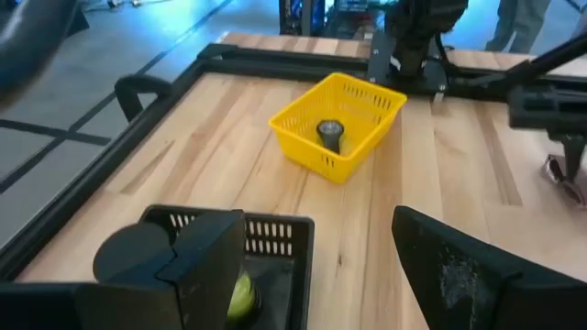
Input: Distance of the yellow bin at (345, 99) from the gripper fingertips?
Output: about 35.9 cm
